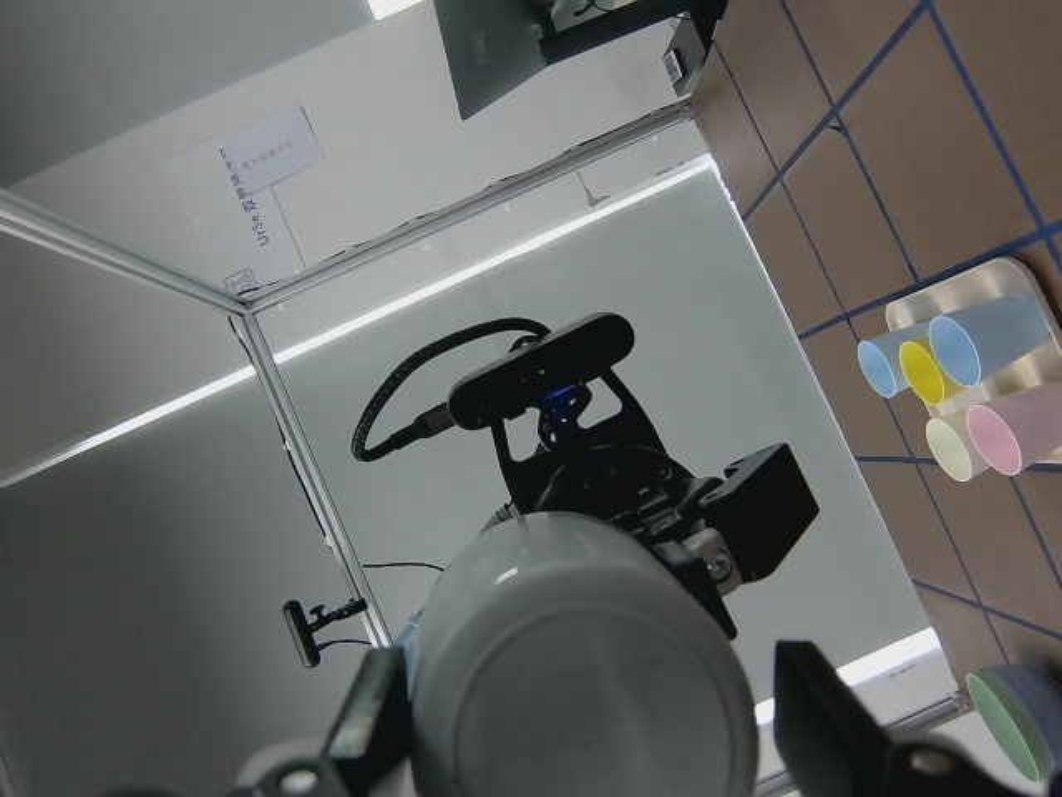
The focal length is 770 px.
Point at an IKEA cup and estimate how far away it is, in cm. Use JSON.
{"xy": [979, 339], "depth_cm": 71.7}
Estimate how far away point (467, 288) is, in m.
2.571
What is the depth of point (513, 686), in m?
0.139
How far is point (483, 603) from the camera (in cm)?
14.5
